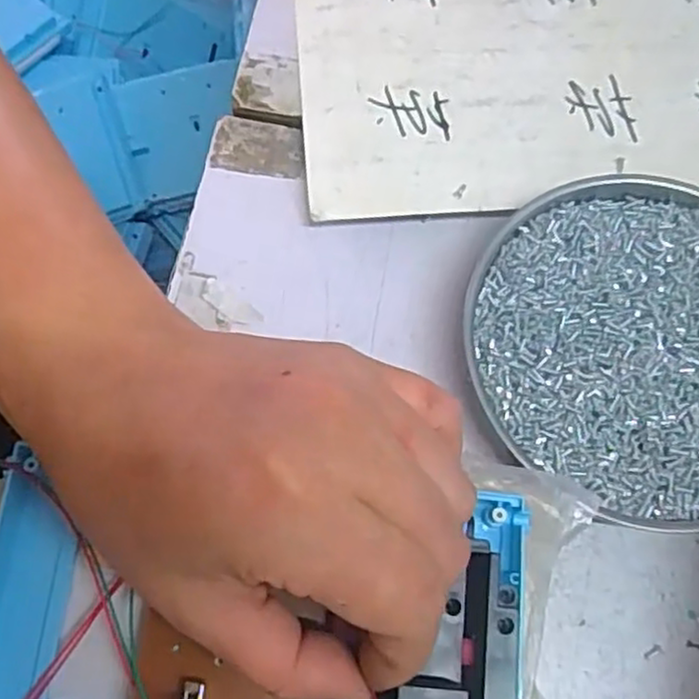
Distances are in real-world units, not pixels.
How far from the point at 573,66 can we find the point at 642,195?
7.6 cm

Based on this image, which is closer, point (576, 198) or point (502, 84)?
point (576, 198)

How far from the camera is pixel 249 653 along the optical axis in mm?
176

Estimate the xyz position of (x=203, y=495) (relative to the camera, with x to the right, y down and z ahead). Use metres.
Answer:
(-0.032, 0.032, 0.151)

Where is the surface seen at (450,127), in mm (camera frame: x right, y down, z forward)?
(43, -95, 310)

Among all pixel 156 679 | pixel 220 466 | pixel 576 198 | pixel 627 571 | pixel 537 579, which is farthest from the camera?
pixel 576 198

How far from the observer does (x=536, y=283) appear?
0.274m

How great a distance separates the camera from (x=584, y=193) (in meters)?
0.286

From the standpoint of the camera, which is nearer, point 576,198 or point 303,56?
point 576,198

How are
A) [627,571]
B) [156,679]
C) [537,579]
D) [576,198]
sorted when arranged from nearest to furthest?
[156,679] < [537,579] < [627,571] < [576,198]

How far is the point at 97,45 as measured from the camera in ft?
2.499

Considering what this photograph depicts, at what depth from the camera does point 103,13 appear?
0.784 m

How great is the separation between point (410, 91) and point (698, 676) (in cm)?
25.8

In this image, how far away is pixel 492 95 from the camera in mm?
316

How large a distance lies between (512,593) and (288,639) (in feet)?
0.262

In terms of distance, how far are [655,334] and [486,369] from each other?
0.222 feet

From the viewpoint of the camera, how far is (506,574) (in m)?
0.223

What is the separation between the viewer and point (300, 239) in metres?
0.303

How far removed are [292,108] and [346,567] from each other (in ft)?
0.728

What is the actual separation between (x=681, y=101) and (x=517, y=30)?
0.080m

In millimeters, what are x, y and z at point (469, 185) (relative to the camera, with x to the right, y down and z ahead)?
(50, -68, 299)

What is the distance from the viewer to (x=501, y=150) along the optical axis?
306mm

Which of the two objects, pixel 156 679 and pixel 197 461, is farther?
pixel 156 679
